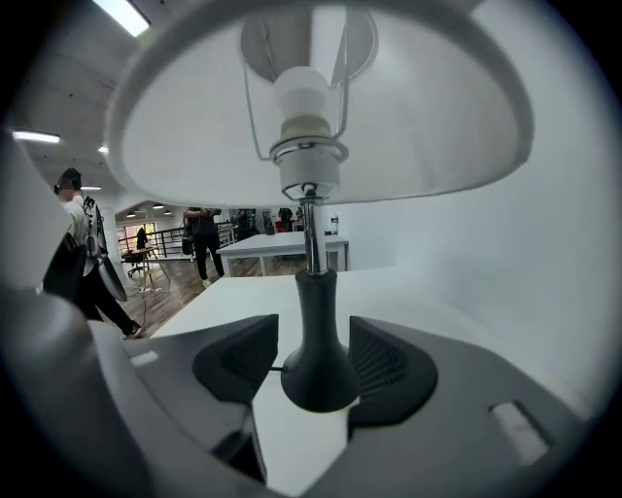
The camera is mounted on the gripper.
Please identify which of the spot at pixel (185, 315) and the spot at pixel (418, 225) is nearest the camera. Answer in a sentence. Pretty sure it's the spot at pixel (185, 315).
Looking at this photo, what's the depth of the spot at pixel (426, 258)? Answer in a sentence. The spot at pixel (426, 258) sits about 12in away.
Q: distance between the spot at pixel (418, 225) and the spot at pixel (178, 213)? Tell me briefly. Close to 190in.
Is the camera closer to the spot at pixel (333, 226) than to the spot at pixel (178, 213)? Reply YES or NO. YES.
